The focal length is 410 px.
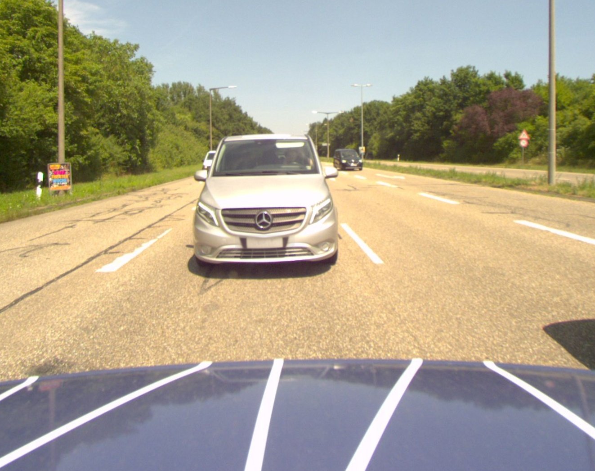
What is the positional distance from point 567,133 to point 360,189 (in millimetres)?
27444

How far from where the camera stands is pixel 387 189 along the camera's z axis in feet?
57.0

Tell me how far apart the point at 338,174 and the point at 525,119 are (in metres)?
26.9

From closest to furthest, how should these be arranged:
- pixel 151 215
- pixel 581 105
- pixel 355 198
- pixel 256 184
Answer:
1. pixel 256 184
2. pixel 151 215
3. pixel 355 198
4. pixel 581 105

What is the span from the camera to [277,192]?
530cm

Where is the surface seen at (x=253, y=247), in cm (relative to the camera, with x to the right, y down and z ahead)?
(-51, 12, 482)

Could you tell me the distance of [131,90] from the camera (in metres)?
28.2

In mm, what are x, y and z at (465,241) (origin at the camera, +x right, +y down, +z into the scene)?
(2978, 59, 7613)

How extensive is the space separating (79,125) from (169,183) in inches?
221

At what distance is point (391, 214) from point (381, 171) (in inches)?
836

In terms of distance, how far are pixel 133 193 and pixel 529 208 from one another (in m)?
14.5

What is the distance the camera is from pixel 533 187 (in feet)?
48.4

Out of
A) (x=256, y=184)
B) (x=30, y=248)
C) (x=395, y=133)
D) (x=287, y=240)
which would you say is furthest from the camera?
(x=395, y=133)

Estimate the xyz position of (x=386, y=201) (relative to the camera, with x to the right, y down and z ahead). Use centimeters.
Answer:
(287, -118, 1352)

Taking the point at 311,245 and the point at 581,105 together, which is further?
the point at 581,105

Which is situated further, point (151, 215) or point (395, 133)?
point (395, 133)

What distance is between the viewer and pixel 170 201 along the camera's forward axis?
14383 mm

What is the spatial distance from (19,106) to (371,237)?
14211 millimetres

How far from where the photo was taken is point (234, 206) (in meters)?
5.00

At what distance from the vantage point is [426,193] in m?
15.5

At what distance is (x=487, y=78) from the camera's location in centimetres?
4635

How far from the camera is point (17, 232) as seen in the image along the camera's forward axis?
8.99 meters

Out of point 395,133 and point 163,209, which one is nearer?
point 163,209
